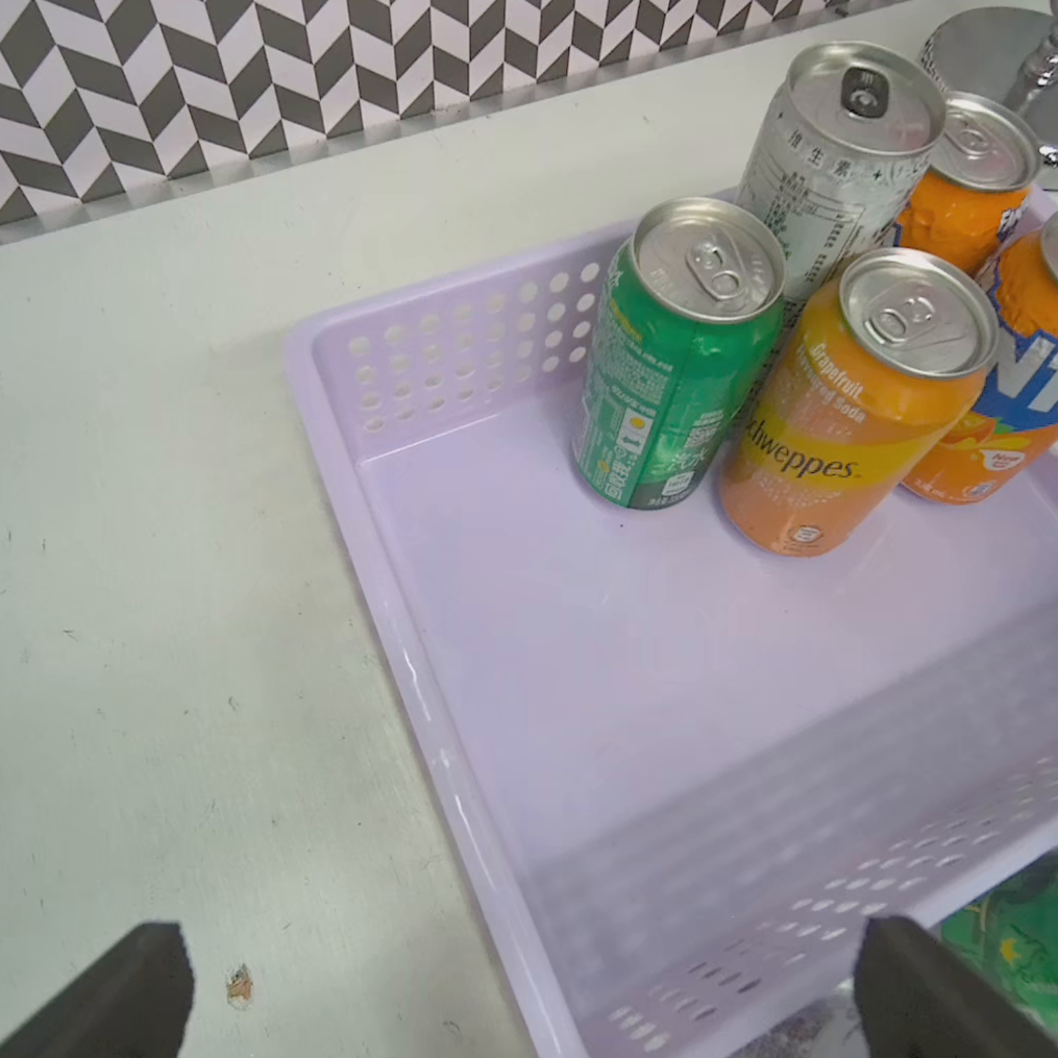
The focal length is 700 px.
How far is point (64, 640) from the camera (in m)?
0.297
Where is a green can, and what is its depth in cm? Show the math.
Location: (689, 319)
Endpoints: (593, 332), (755, 375)
Size in the image = sqrt((755 - 593)^2 + (375 - 332)^2) = 168 px
Real size ≈ 6.0 cm
Depth = focal length * real size / size in the image = 700 * 6.0 / 168 = 25.0 cm
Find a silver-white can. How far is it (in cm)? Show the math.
Location: (849, 137)
Endpoints: (755, 145), (892, 220)
Size in the image = sqrt((892 - 755)^2 + (220 - 145)^2) = 156 px
Real size ≈ 5.3 cm
Depth = focal length * real size / size in the image = 700 * 5.3 / 156 = 23.8 cm
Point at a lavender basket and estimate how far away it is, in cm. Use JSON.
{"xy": [744, 748], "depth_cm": 29.1}
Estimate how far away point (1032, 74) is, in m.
0.456
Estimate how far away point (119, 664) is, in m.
0.293
